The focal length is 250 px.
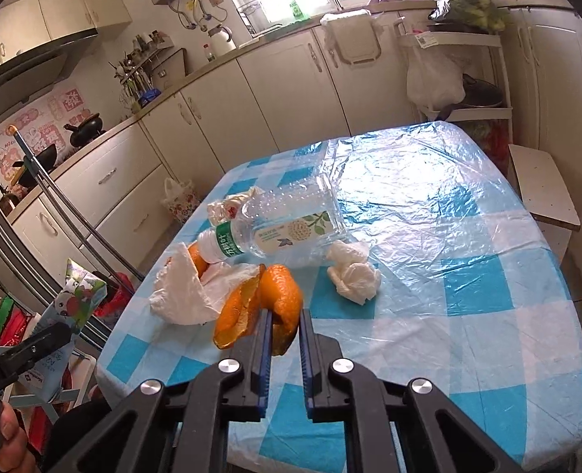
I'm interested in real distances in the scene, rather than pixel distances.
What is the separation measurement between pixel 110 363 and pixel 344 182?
37.8 cm

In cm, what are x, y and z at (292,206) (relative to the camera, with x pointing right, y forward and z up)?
(0.1, 23.3, 2.8)

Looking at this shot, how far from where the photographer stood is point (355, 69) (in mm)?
843

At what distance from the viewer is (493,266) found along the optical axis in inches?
6.07

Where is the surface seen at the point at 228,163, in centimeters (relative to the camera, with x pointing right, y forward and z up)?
(-34.3, 134.9, 41.3)

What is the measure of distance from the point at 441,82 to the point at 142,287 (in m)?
0.94

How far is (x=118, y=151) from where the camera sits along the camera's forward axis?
3.651ft

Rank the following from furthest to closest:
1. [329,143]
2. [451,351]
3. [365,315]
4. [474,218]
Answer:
[329,143]
[474,218]
[365,315]
[451,351]

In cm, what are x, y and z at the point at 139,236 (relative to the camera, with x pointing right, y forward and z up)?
(-83.4, 121.8, 1.6)

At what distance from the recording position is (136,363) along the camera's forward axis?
0.678 feet

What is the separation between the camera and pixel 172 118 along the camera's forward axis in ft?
3.94

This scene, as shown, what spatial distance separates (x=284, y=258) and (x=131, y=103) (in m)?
2.07

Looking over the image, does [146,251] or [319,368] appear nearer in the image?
[319,368]

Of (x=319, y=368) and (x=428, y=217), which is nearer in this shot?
(x=319, y=368)

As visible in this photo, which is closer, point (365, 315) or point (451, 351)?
point (451, 351)

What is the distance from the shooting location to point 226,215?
0.33m

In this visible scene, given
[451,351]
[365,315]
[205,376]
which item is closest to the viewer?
[205,376]

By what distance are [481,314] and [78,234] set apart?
0.92 metres

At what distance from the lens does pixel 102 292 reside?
0.17 m

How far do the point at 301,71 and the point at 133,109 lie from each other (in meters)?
1.13

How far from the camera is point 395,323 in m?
0.16

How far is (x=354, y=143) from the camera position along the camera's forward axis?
41.7 centimetres

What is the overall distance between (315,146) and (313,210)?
285 mm
